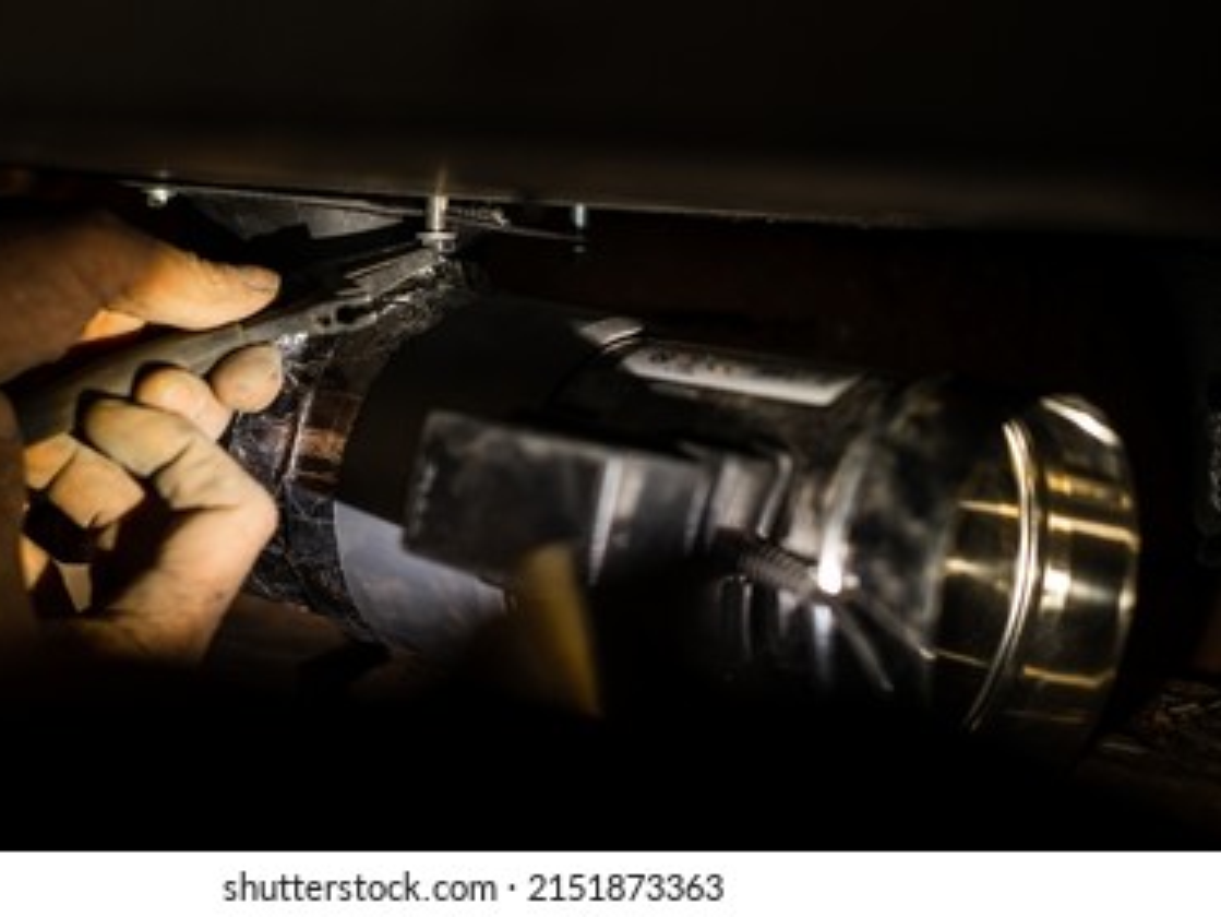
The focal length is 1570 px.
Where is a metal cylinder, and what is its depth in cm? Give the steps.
Position in the image: (715, 505)
Endpoints: (243, 427), (1134, 584)
Size in pixels = √((1134 − 243)² + (584 − 427)²) = 905 px
Physical size ≈ 35.0 cm
Depth = focal length × physical size / size in pixels = 1570 × 35.0 / 905 = 60.7 cm
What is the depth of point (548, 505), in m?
0.55
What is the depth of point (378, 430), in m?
0.68
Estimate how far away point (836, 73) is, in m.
0.47
